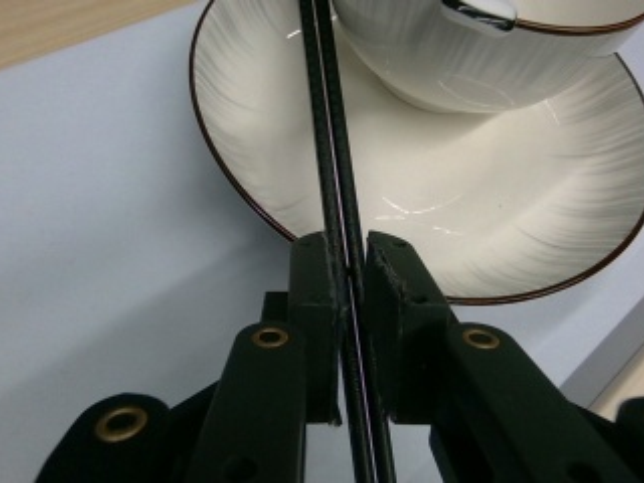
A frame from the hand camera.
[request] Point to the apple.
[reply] This photo doesn't show any apple.
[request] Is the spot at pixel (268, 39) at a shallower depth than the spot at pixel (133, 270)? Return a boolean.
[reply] False
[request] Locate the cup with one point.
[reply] (488, 51)
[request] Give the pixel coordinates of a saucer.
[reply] (506, 202)
